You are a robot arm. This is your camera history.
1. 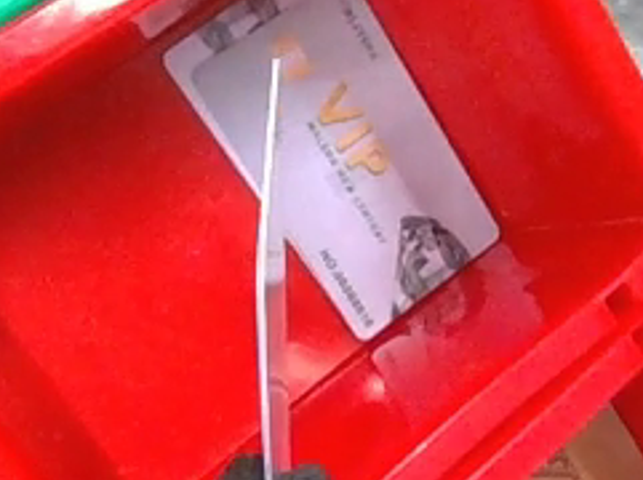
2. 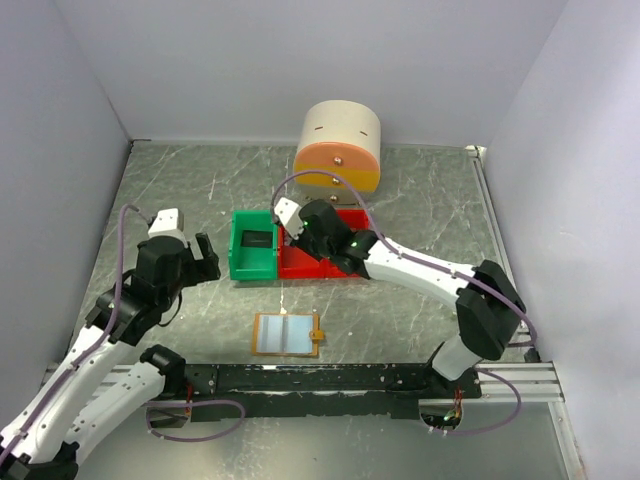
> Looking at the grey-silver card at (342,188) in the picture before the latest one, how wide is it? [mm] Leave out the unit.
50
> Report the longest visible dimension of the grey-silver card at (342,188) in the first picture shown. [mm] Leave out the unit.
85
